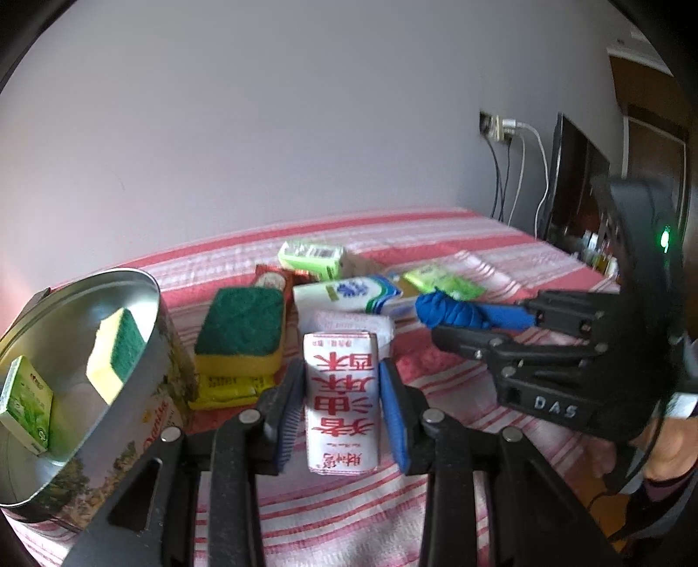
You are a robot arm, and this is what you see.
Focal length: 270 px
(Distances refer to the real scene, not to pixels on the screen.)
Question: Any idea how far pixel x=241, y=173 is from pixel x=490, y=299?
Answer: 42.0cm.

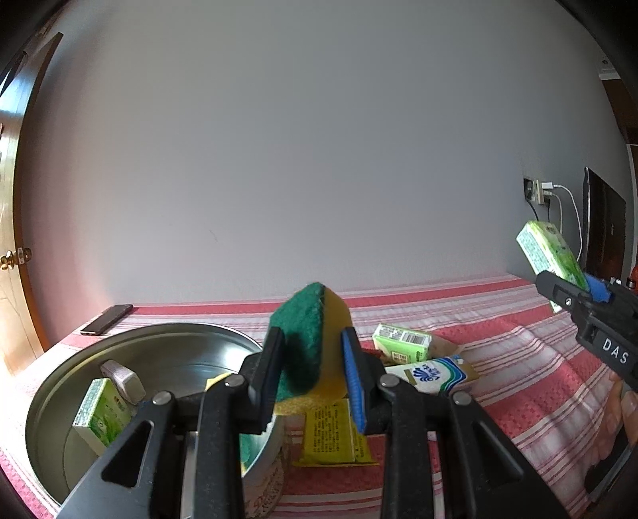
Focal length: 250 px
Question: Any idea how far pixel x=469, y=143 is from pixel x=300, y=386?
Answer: 56.7cm.

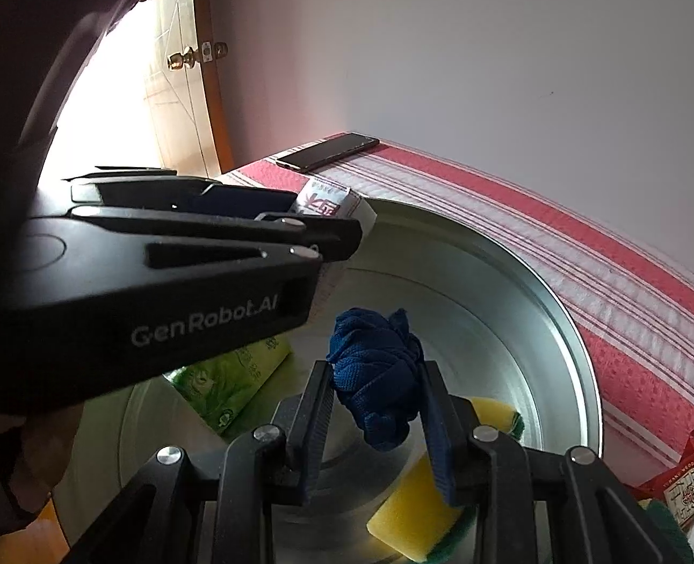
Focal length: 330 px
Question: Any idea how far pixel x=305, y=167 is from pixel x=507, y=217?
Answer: 26.2cm.

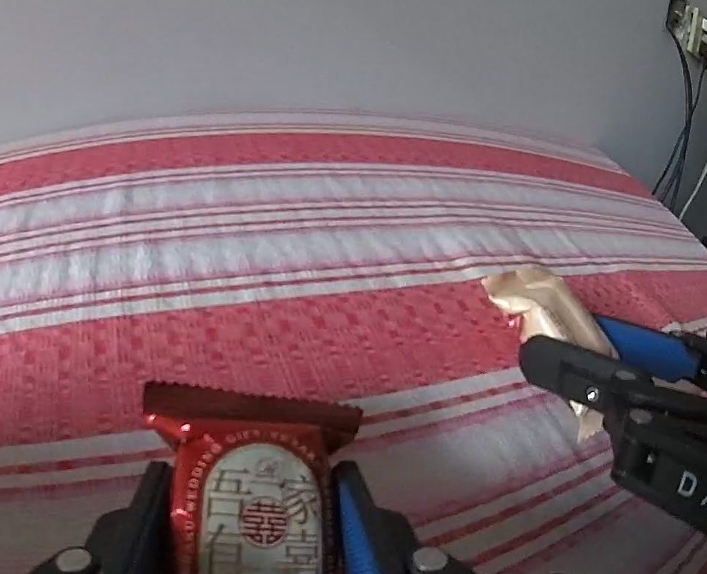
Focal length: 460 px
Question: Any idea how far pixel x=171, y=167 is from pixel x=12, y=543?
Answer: 23.4cm.

